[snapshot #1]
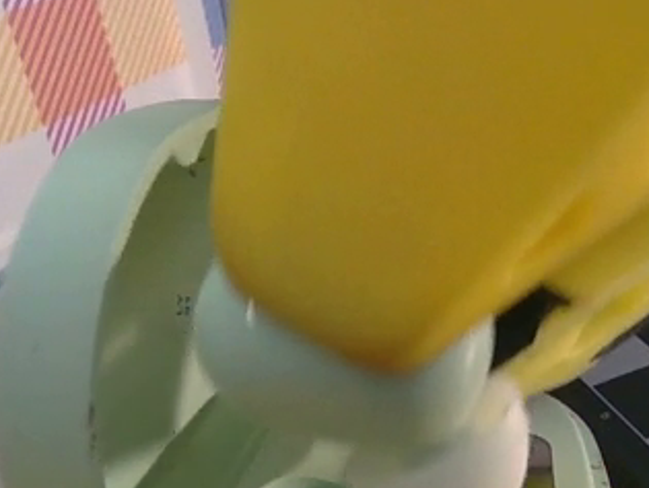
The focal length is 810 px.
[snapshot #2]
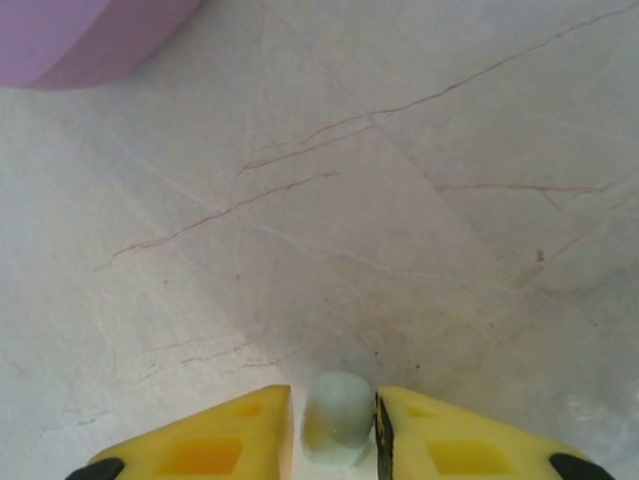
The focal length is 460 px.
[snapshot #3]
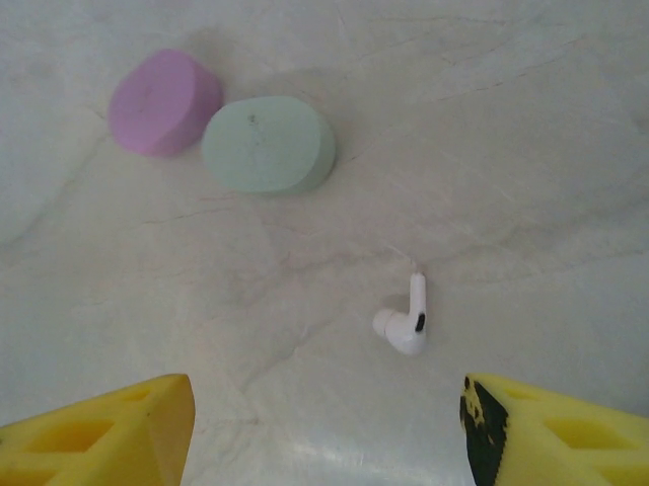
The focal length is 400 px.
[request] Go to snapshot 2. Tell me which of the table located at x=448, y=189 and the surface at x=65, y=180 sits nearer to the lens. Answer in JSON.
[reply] {"answer": "table located at x=448, y=189"}
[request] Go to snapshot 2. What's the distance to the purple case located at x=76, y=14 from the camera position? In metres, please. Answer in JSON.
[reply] {"answer_m": 0.072}
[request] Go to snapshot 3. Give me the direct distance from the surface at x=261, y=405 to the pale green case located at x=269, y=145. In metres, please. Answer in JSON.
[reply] {"answer_m": 0.128}
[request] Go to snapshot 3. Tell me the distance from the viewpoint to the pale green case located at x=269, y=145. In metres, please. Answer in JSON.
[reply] {"answer_m": 0.165}
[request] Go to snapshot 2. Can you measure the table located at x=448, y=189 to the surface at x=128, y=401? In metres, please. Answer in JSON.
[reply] {"answer_m": 0.108}
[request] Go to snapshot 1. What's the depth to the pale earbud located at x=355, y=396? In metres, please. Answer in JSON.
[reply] {"answer_m": 0.051}
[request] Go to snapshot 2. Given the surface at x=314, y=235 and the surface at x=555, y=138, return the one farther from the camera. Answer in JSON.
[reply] {"answer": "surface at x=314, y=235"}
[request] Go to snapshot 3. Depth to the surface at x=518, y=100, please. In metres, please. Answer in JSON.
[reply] {"answer_m": 0.151}
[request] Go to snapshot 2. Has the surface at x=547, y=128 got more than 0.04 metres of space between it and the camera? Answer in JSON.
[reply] {"answer": true}
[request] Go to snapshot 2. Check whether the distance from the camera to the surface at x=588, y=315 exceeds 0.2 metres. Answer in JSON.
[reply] {"answer": false}
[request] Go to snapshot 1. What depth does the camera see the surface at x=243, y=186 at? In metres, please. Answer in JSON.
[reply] {"answer_m": 0.048}
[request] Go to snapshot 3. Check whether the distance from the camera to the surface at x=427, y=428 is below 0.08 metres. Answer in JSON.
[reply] {"answer": false}
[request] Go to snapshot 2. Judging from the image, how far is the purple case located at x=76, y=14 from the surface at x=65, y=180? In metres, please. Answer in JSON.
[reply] {"answer_m": 0.055}
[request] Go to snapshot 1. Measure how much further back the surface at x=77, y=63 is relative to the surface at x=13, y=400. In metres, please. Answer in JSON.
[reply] {"answer_m": 0.621}
